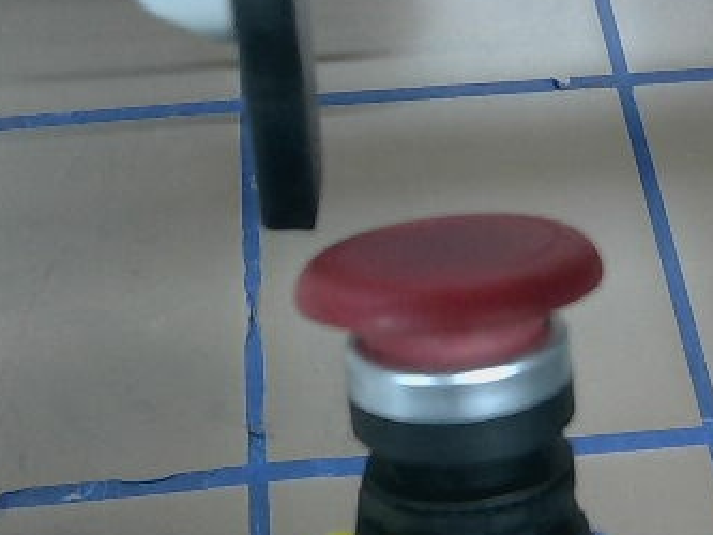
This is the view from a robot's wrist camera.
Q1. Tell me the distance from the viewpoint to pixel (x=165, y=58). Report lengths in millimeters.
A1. About 644mm.

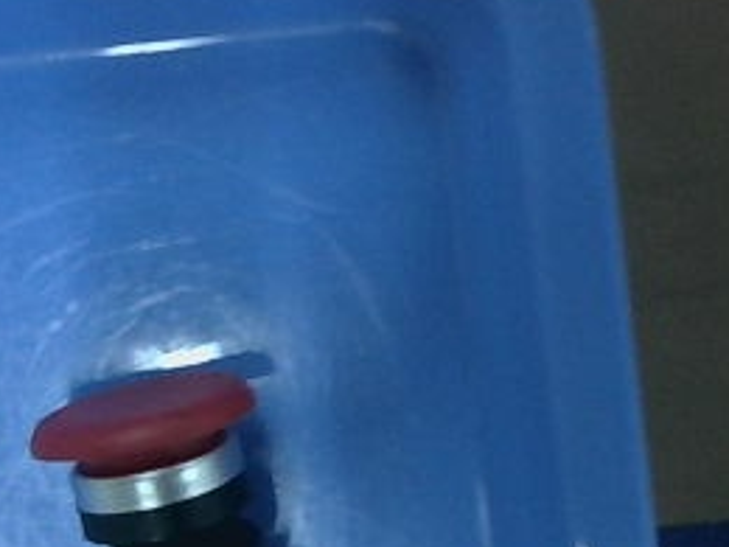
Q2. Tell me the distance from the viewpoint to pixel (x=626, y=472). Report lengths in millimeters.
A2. About 216mm.

